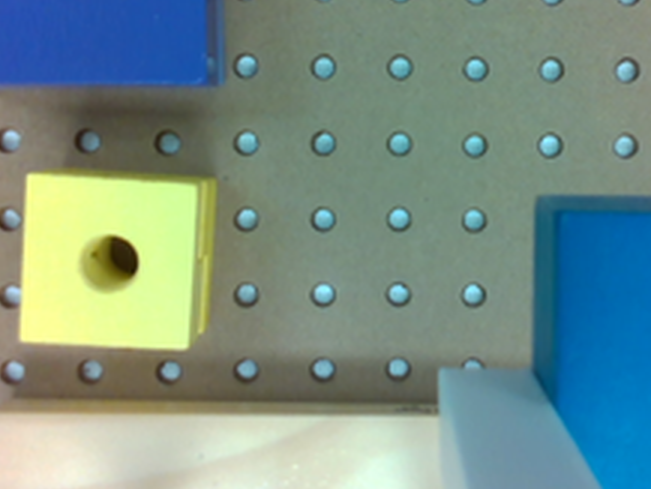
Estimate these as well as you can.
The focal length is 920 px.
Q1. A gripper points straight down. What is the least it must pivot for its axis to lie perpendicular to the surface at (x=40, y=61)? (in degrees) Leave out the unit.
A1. 1

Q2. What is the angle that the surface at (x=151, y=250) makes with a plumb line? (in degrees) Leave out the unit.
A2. 90

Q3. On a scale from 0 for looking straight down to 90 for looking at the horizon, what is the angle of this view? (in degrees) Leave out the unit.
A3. 8

